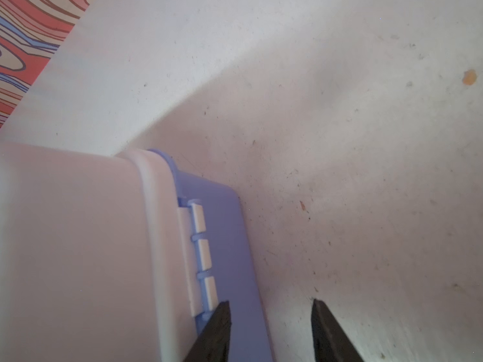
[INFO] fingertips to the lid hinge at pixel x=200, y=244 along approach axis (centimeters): 2
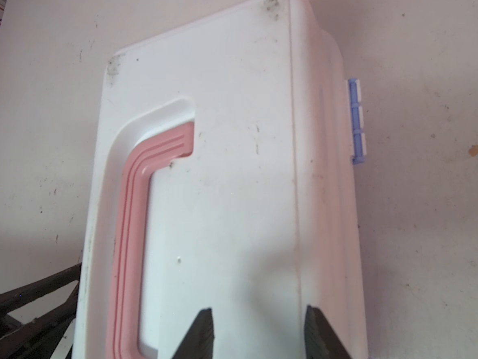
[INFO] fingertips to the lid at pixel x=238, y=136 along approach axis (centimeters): 6
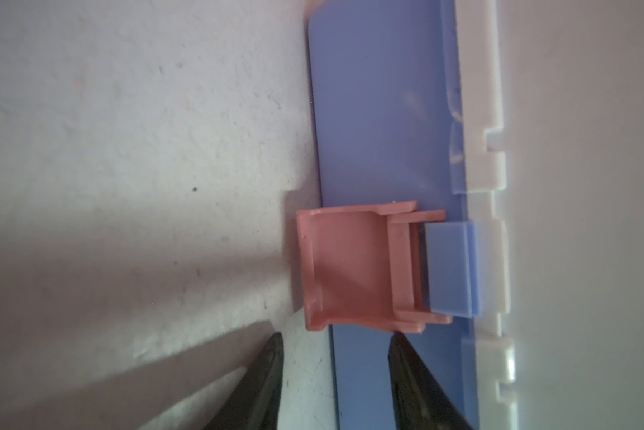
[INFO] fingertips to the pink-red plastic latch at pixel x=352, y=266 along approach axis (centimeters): 2
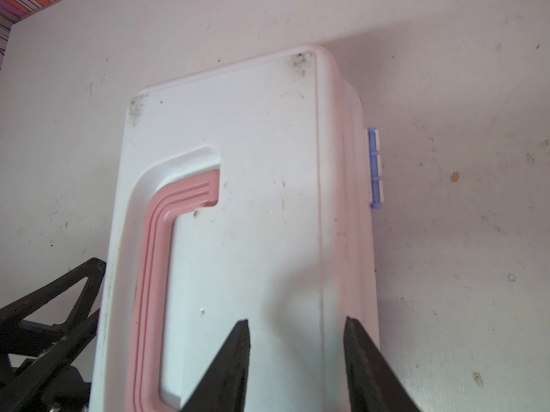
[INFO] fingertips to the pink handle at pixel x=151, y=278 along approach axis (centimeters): 4
